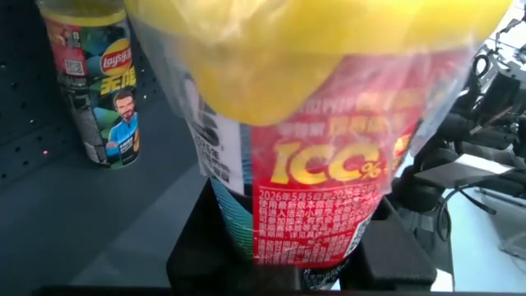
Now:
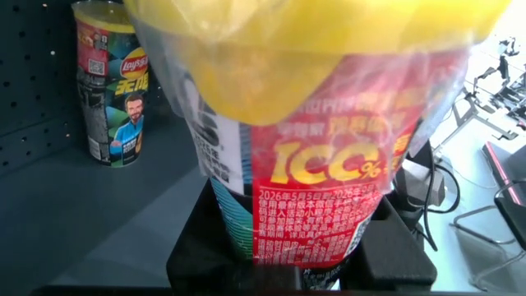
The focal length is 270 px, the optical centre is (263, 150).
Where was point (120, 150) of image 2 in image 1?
[117, 150]
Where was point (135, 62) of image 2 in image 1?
[116, 58]
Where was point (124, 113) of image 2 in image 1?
[115, 113]
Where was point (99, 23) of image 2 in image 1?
[66, 18]
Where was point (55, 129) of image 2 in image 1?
[49, 136]
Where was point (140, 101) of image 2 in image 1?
[130, 98]
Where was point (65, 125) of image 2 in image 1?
[59, 130]
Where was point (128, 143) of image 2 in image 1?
[124, 143]
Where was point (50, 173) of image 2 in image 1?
[49, 181]
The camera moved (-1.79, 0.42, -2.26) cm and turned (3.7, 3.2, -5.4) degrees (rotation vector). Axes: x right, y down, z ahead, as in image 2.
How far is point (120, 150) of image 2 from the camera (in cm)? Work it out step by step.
Match in image 1: (117, 150)
Lens distortion: small
Without the rotation = (117, 150) rotated by (-3.7, -3.2, 5.4) degrees = (97, 153)
Parallax in x = 97 - 120 = -23 px
Pixels from centre = 97 - 263 = -166 px
Depth = (focal length · move right - pixels from centre · move ahead) / parallax = (270 · (-1.79) - (-166) · (-2.26)) / (-23) = (-483.3 - 375.16) / (-23) = -858.46 / (-23) = 37.3 cm
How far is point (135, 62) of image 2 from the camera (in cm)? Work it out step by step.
Match in image 1: (116, 58)
Lens distortion: small
Without the rotation = (116, 58) rotated by (-3.7, -3.2, 5.4) degrees = (108, 60)
Parallax in x = 108 - 135 = -27 px
Pixels from centre = 108 - 263 = -155 px
Depth = (focal length · move right - pixels from centre · move ahead) / parallax = (270 · (-1.79) - (-155) · (-2.26)) / (-27) = (-483.3 - 350.3) / (-27) = -833.6 / (-27) = 30.9 cm
